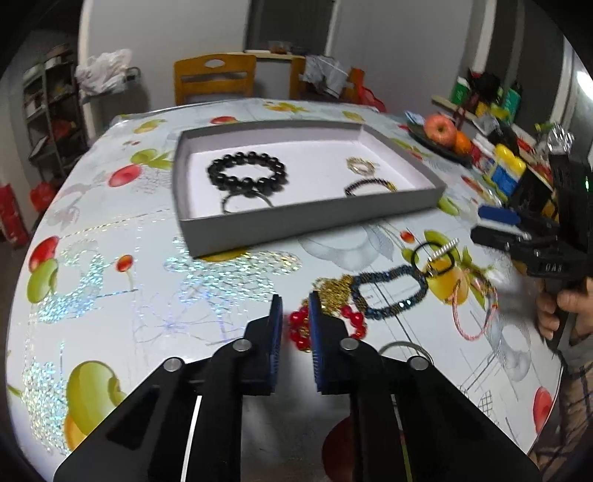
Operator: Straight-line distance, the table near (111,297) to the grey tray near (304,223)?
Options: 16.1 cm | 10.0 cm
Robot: 16.1 cm
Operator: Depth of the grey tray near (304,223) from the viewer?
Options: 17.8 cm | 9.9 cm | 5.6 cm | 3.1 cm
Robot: 17.8 cm
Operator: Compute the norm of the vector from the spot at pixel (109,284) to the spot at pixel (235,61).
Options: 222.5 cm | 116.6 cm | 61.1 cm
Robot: 116.6 cm
